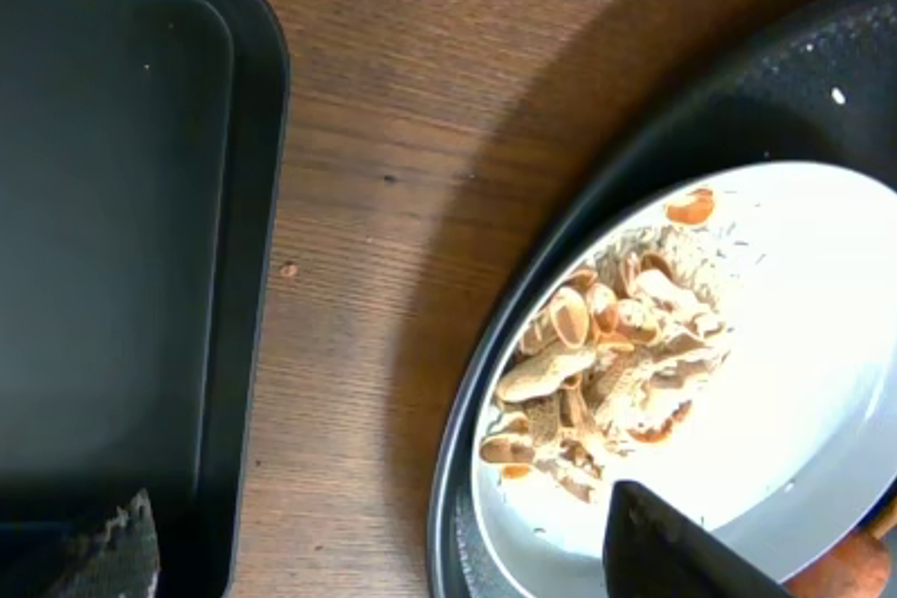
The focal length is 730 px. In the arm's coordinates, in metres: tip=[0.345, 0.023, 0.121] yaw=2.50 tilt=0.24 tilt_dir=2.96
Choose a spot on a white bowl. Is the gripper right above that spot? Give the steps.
White bowl: pixel (781, 457)
Where the gripper would land: (287, 228)
Offset right in the image ≈ 0.194 m
Offset up in the image ≈ -0.109 m
Image right, in the arm's axes = (cos(yaw), sin(yaw)) = (cos(2.50), sin(2.50)) = (-0.801, 0.598)
Image up, in the arm's axes = (-sin(yaw), cos(yaw)) = (-0.598, -0.801)
Move = offset right × image right + offset up × image up = 0.194 × (-0.801, 0.598) + (-0.109) × (-0.598, -0.801) = (-0.090, 0.203) m
Goal = tip + move = (0.345, 0.023) + (-0.090, 0.203) = (0.255, 0.226) m
Distance to move = √((-0.090)² + 0.203²) = 0.222 m
Lined up (within 0.02 m)? 0.222 ≥ 0.02, so no
